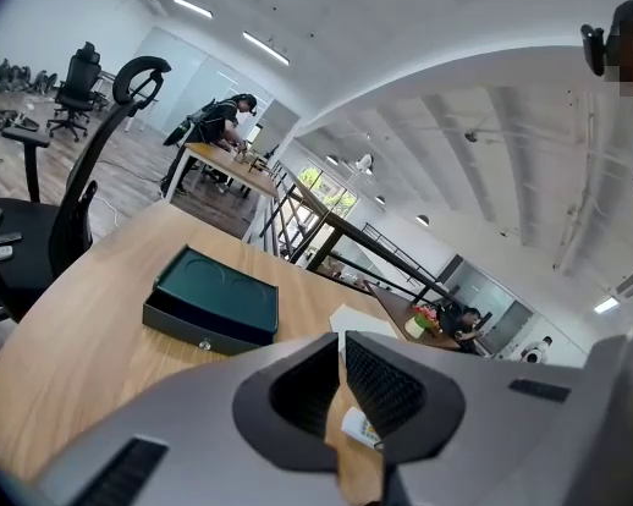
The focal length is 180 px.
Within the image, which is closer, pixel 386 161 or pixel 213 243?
pixel 213 243

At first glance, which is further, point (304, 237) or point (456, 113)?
point (456, 113)

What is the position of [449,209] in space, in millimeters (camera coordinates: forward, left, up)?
(5346, -4613, 1477)

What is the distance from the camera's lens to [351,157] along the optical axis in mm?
6438

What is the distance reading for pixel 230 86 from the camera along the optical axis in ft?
11.371

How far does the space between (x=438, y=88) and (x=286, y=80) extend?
4.696 meters

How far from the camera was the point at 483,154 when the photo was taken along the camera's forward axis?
2.430m

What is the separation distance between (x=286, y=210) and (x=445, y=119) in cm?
351.4

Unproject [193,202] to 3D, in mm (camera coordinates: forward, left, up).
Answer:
(2274, 1697, 661)

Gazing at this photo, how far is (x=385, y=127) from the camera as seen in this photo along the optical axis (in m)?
4.018

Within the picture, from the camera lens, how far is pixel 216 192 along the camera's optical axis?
10.015 ft

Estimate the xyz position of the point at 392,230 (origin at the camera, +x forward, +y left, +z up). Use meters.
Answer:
(6.631, -2.920, 0.850)

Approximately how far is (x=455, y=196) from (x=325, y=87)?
4780 mm

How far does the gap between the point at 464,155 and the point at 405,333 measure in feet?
13.863

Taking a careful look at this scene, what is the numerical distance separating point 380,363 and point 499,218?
614.2 centimetres

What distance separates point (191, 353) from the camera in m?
0.283

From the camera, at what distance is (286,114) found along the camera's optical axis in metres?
4.346

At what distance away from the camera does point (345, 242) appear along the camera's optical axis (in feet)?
26.541

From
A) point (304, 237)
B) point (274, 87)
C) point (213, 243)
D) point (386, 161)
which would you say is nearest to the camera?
point (213, 243)

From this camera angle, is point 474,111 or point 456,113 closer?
point 474,111

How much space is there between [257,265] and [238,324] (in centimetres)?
34.2

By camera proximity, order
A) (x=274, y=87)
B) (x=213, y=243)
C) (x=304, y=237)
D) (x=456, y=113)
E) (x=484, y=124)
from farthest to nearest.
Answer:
(x=274, y=87), (x=456, y=113), (x=484, y=124), (x=304, y=237), (x=213, y=243)

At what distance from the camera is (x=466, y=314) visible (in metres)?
2.100
